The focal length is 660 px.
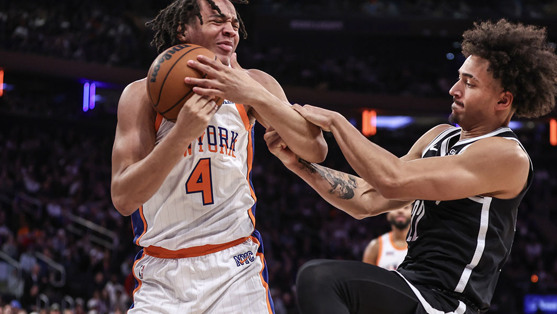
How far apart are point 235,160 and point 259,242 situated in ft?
1.53

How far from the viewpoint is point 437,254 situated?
9.65 ft

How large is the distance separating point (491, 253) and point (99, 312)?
31.8 feet

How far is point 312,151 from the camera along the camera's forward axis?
3.38 metres

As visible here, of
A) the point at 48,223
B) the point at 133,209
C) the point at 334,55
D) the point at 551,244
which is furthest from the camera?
the point at 334,55

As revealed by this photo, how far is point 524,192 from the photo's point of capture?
311 centimetres

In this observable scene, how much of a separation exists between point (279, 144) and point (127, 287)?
898 centimetres

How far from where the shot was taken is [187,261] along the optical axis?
3174 millimetres

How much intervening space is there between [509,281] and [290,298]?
5.85 m

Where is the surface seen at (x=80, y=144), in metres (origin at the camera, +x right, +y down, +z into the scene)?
(-5.64, -0.36, 18.69)

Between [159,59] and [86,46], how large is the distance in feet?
53.8

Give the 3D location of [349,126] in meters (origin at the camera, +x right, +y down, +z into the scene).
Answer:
(0.33, -0.15, 3.08)

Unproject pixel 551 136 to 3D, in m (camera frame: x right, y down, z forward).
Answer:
(8.66, -0.64, 20.74)

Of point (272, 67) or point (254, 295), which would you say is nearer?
point (254, 295)

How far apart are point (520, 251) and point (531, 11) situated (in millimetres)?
7759

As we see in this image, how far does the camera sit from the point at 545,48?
10.5ft

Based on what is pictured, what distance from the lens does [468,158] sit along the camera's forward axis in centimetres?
291

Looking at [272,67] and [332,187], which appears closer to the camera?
[332,187]

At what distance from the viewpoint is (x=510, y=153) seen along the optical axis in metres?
2.96

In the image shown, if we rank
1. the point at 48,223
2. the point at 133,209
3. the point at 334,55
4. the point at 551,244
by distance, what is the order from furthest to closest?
the point at 334,55, the point at 551,244, the point at 48,223, the point at 133,209

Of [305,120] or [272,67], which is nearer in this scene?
[305,120]

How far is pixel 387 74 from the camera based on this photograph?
71.4ft

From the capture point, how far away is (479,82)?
312cm
